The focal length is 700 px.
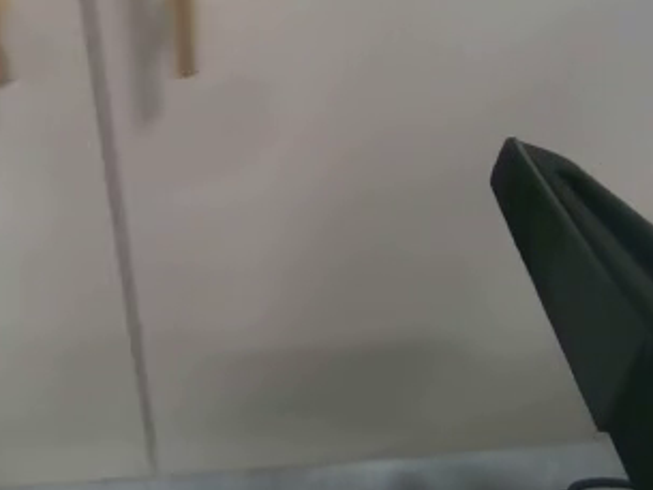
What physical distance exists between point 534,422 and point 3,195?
20.95 inches

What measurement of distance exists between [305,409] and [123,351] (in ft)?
0.587

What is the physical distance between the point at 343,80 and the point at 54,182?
146 mm

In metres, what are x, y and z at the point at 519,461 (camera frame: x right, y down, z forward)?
(0.205, 0.236, 0.828)

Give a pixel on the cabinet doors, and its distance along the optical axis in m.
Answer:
(405, 234), 0.415 m

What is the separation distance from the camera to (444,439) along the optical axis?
0.677 m

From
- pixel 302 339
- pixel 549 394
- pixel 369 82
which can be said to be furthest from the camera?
pixel 549 394

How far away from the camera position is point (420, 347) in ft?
1.722

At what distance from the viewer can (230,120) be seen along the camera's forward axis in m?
0.316

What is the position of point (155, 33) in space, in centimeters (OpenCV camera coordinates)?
(-7.0, -8.7, 27.0)

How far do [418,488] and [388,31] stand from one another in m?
0.612

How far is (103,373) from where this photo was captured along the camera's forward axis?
1.531 feet

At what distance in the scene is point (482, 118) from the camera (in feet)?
1.166

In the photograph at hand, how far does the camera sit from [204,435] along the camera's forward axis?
0.574 meters

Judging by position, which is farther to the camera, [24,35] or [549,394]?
[549,394]

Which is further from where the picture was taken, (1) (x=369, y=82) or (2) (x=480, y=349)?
(2) (x=480, y=349)

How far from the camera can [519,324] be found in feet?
1.732

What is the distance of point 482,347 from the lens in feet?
1.792
